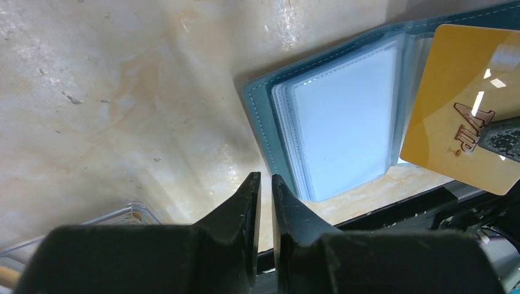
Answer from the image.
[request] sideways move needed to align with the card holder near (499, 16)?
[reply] right by 118 millimetres
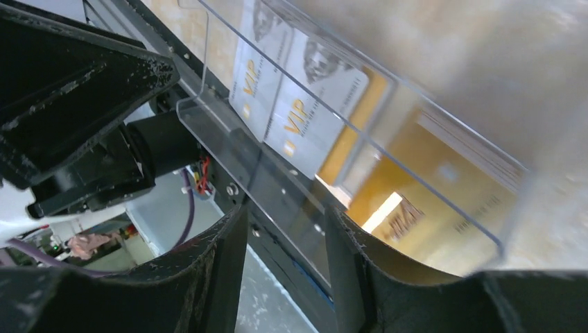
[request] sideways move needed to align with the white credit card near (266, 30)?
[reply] left by 13 millimetres
